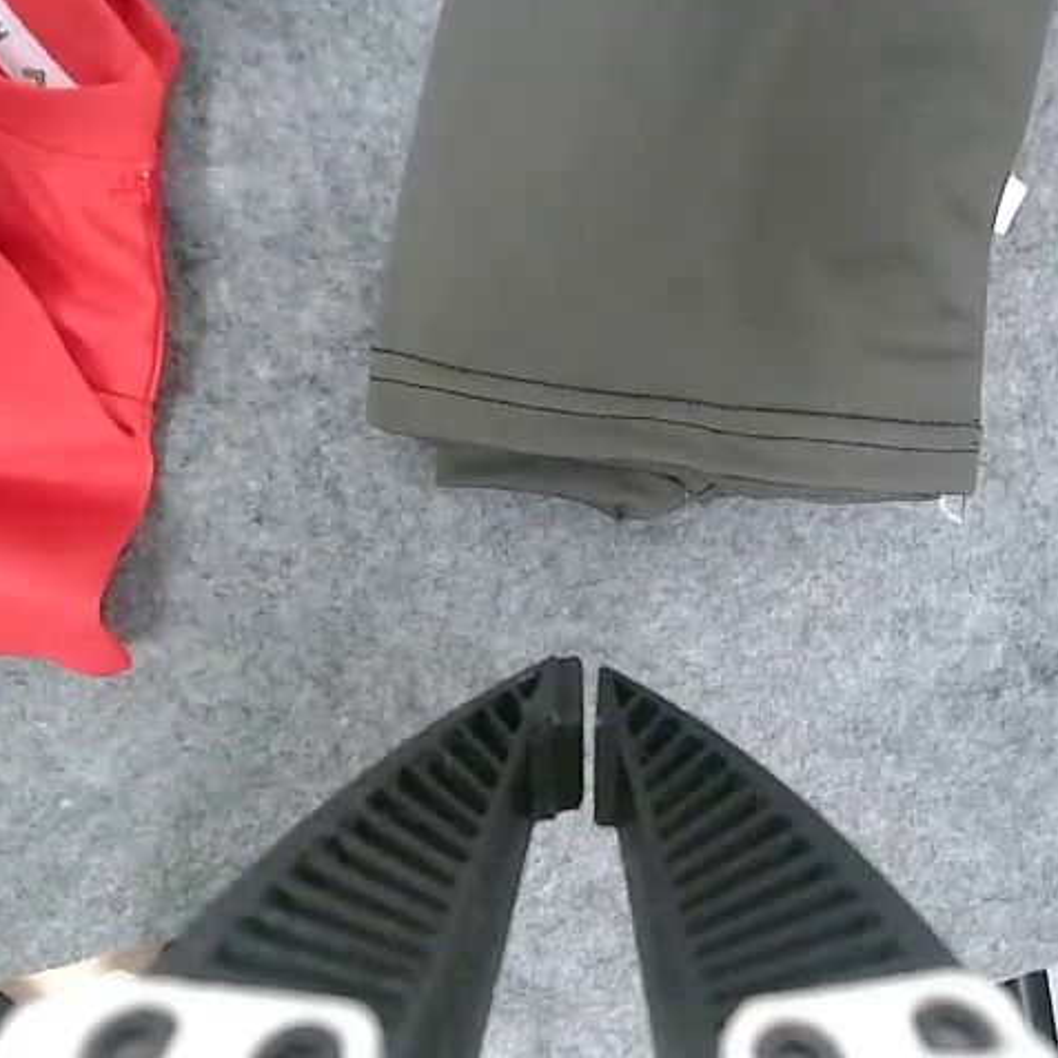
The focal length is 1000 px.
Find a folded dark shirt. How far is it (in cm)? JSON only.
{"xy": [710, 238], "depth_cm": 25.4}
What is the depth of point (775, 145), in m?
0.253
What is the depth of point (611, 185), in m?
0.250
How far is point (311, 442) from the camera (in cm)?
26.0
